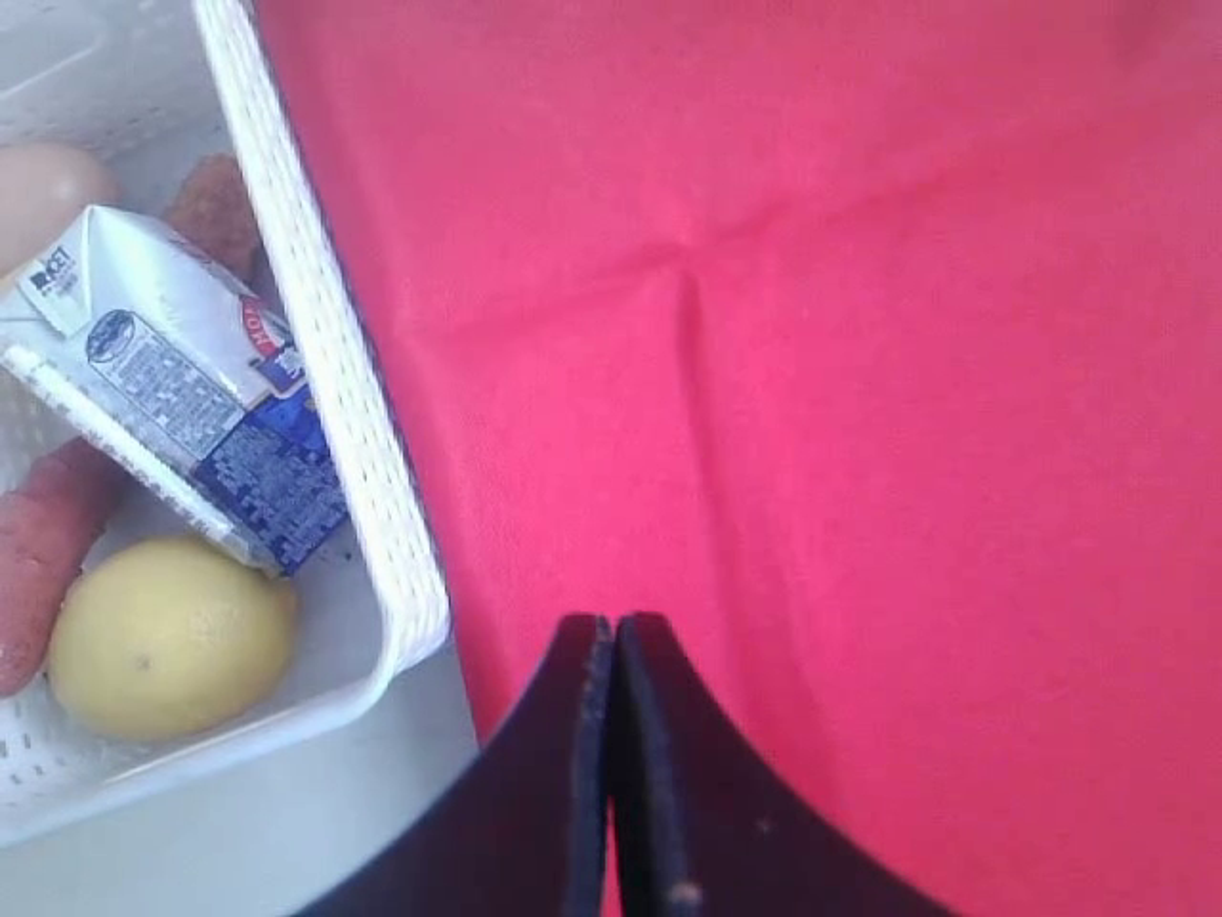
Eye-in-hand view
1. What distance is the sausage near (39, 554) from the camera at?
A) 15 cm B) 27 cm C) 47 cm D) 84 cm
B
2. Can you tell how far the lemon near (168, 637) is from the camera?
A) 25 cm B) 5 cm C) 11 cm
A
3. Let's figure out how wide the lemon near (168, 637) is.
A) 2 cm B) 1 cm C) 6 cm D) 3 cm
C
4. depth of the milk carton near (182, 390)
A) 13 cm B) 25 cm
B
